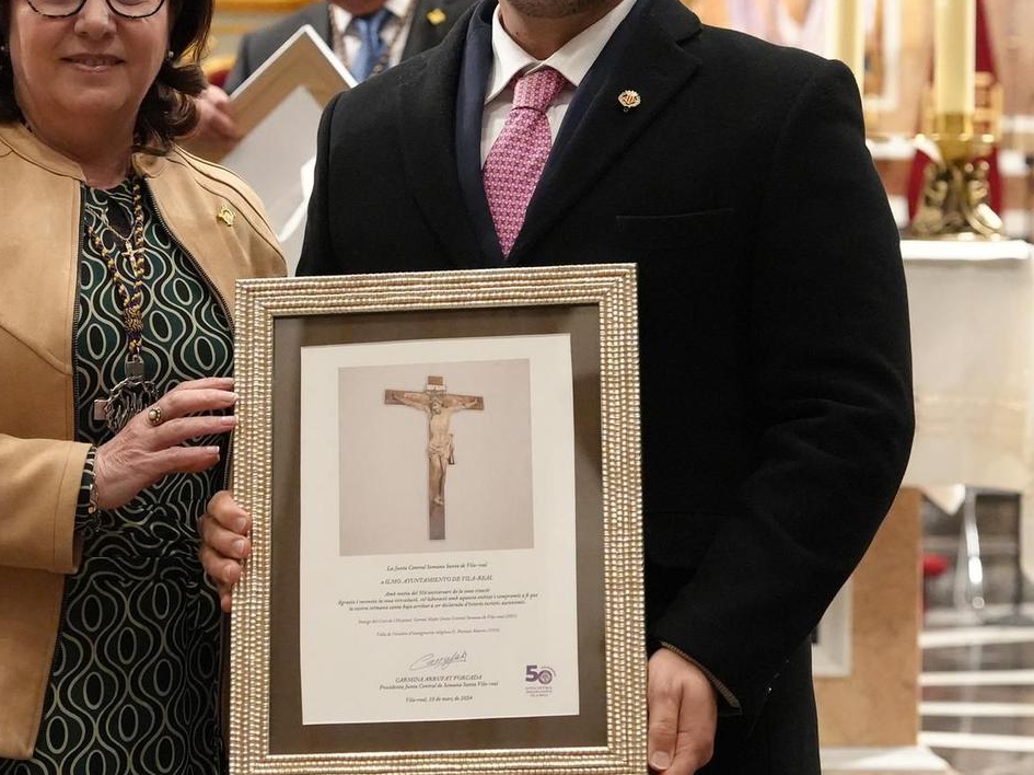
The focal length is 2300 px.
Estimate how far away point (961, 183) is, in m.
4.94
